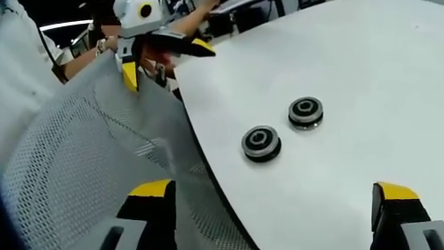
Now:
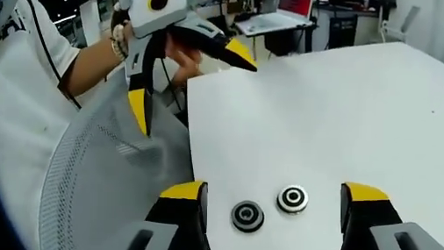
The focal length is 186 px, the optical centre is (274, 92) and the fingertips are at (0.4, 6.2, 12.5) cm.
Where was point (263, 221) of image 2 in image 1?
[279, 143]
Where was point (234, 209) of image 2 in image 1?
[244, 138]
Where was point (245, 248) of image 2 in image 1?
[263, 182]
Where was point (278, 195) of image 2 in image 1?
[289, 110]
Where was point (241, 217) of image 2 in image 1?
[254, 143]
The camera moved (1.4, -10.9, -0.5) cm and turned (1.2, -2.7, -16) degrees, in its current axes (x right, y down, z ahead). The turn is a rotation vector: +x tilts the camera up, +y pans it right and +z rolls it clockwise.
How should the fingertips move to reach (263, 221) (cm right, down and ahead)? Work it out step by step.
In image 1: (279, 143)
Lens distortion: too large to triangulate
Estimated depth ~ 20.6 cm
Right of the camera ~ -1.5 cm
Down from the camera ~ 17.4 cm
From the fingertips = (right, down, depth) - fingertips = (-1.5, 17.4, 20.6) - (0.4, 6.2, 12.5) = (-1.9, 11.2, 8.1) cm
Is that point where the fingertips would close? no
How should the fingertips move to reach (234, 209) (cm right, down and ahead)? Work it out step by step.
In image 1: (244, 138)
Lens distortion: too large to triangulate
Estimated depth ~ 21.1 cm
Right of the camera ~ -5.4 cm
Down from the camera ~ 15.8 cm
From the fingertips = (right, down, depth) - fingertips = (-5.4, 15.8, 21.1) - (0.4, 6.2, 12.5) = (-5.8, 9.6, 8.6) cm
Is that point where the fingertips would close? no
